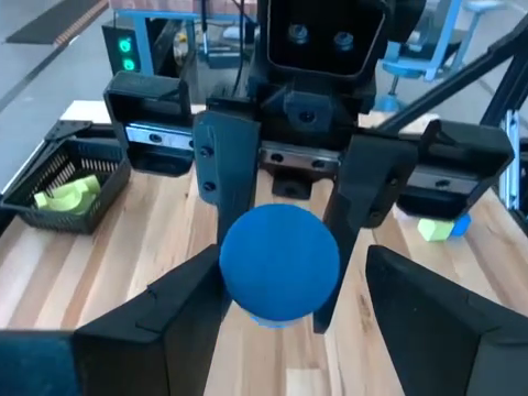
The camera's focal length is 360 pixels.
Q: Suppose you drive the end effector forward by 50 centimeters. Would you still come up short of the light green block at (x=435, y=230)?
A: No
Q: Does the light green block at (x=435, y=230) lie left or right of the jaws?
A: Right
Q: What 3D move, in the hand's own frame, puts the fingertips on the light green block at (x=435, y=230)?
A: Right by 21.7 centimeters; down by 15.0 centimeters; forward by 35.2 centimeters
